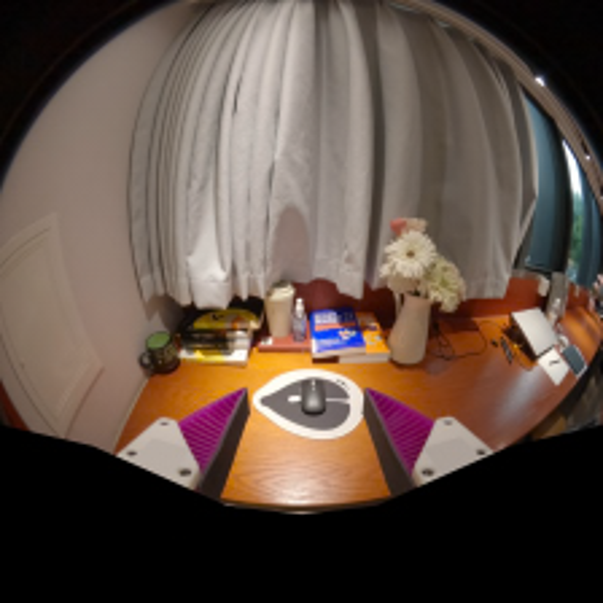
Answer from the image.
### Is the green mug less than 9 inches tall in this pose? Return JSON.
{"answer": true}

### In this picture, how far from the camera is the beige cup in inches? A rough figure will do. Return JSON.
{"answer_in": 25}

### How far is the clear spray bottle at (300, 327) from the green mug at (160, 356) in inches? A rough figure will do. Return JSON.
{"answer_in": 16}

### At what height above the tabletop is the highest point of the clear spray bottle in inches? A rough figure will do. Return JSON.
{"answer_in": 6}

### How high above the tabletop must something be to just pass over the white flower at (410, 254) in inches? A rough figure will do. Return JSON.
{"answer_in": 14}

